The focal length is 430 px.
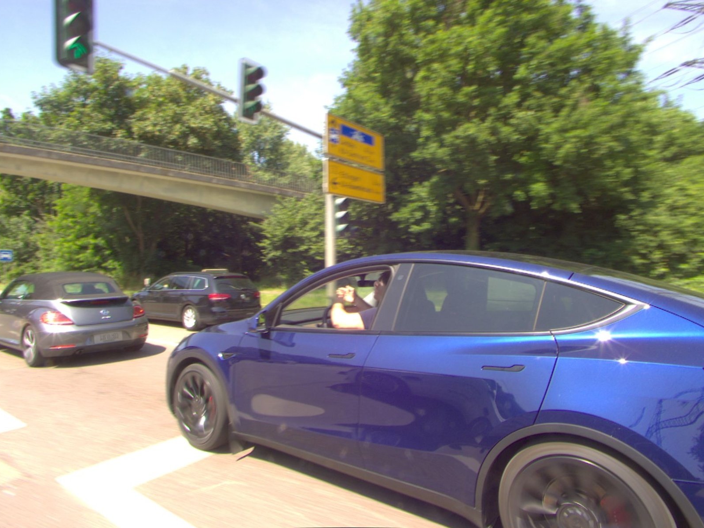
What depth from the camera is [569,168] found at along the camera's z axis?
14336 mm

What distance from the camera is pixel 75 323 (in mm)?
6569

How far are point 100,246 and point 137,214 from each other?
6260 millimetres

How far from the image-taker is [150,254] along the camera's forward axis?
27.0m

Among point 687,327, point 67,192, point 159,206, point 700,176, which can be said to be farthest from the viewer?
point 67,192

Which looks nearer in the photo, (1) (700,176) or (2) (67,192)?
(1) (700,176)

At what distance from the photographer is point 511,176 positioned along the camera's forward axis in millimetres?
16125

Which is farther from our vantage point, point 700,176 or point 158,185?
point 158,185

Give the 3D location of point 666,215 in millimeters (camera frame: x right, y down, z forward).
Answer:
(11938, -1757, 16587)

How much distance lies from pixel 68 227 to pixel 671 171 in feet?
115

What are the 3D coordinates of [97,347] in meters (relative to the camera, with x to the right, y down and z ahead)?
(-3.94, 1.24, 6.60)

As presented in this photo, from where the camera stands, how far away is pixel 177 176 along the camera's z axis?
20.8 metres

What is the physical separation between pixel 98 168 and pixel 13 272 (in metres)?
21.9

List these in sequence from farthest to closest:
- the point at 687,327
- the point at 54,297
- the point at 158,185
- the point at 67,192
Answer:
the point at 67,192 → the point at 158,185 → the point at 54,297 → the point at 687,327

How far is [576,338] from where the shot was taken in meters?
3.37

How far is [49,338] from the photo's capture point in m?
6.43

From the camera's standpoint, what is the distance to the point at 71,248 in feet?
94.2

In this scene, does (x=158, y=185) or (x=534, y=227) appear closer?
(x=534, y=227)

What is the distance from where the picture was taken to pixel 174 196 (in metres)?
21.6

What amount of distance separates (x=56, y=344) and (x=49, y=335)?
21 centimetres

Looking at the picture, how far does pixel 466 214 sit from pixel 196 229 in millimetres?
23090

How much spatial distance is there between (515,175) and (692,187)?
6.53m

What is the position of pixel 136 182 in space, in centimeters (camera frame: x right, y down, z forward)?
(-1029, -372, 2055)
